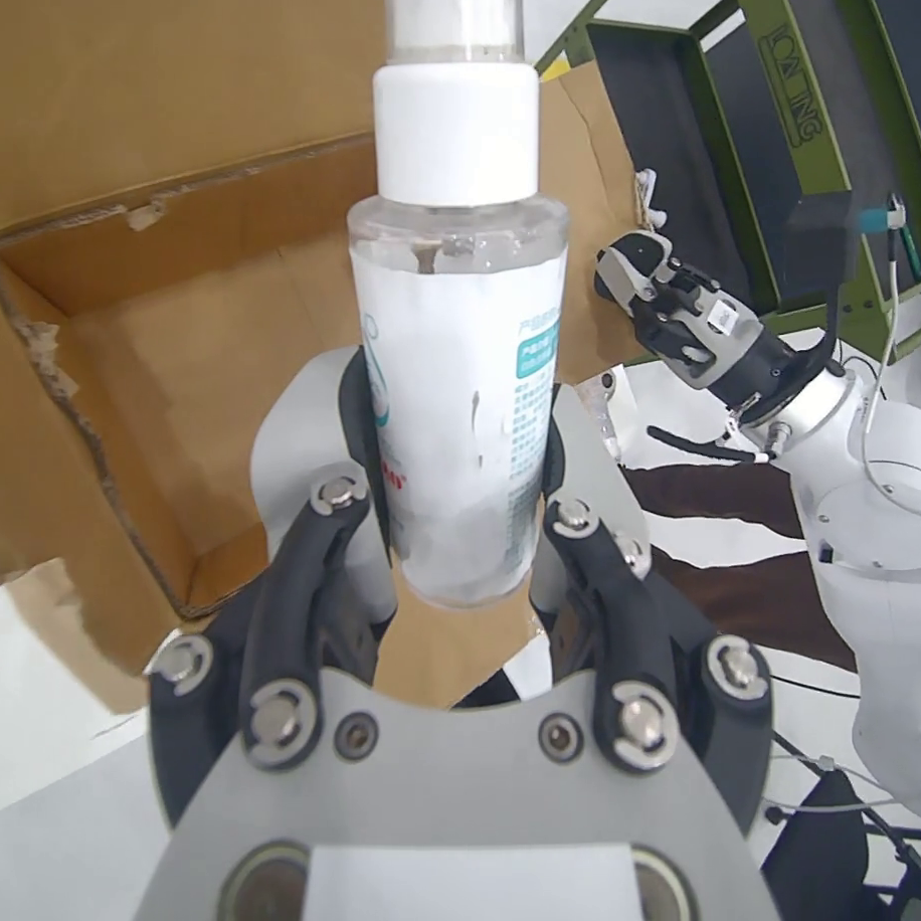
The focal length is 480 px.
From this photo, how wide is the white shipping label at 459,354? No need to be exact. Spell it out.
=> Four centimetres.
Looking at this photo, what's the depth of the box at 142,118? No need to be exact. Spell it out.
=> Twenty-four centimetres.
